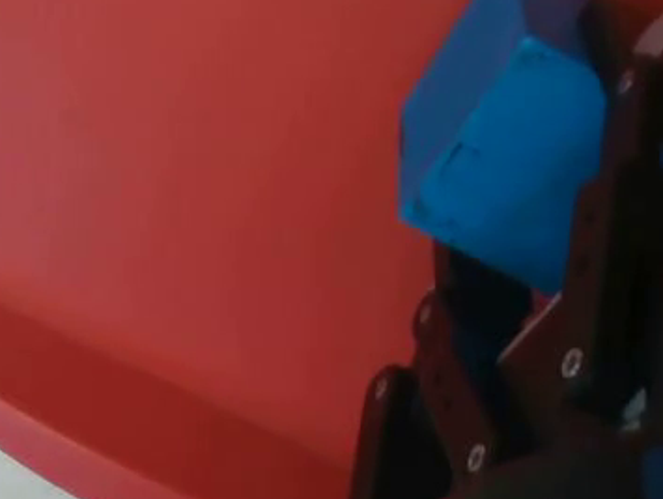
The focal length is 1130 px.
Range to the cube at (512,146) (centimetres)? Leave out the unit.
23.0
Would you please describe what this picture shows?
A dark robot gripper with a blue block at its fingers is seen close up against a smooth red surface with a curved edge.
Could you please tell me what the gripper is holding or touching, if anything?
The gripper appears to be holding a blue block.
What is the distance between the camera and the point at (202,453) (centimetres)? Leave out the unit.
34.6
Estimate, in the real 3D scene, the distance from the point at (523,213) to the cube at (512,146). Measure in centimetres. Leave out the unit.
1.6
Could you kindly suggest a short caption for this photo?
Robot gripper with blue block over red surface
